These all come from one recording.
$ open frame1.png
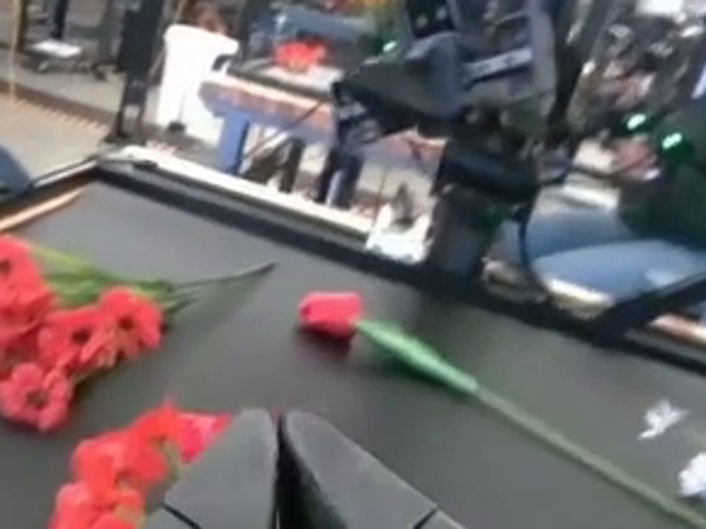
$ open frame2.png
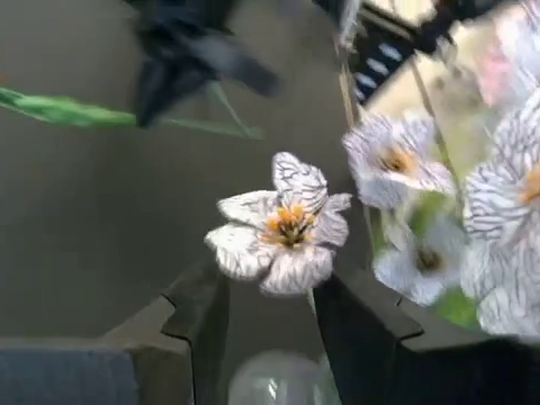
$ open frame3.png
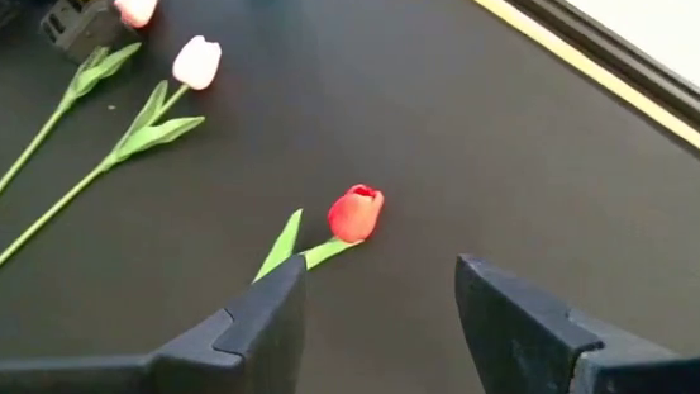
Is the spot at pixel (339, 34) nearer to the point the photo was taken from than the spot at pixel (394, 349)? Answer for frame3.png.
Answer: nope
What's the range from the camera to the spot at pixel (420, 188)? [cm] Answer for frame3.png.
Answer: Approximately 34.8 cm.
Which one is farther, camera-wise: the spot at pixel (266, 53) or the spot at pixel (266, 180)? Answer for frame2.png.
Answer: The more distant is the spot at pixel (266, 53).
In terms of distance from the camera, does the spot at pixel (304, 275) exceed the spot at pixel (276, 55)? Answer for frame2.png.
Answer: nope
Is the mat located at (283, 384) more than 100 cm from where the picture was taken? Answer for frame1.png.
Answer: nope
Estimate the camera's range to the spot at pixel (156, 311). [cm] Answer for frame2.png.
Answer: Its depth is about 6.6 cm.
